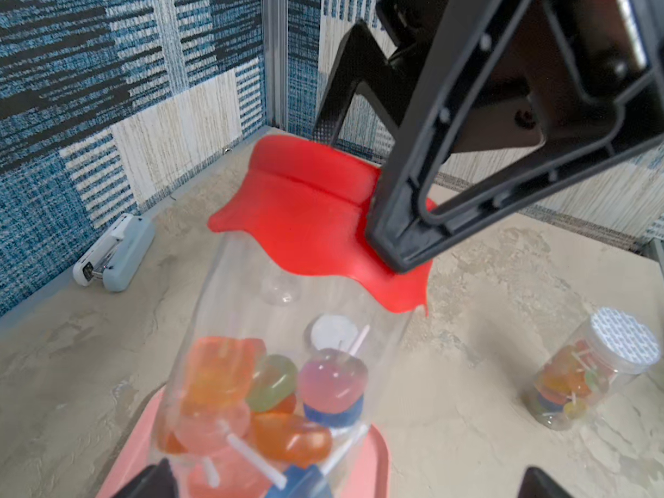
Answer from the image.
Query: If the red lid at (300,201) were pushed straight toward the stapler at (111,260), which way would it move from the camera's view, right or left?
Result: Left.
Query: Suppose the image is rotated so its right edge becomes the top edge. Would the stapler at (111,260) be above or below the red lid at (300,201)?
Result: Below.
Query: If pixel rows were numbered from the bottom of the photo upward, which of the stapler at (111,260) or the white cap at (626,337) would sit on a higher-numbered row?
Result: The stapler.
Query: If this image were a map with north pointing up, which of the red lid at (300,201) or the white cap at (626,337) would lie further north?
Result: The red lid.
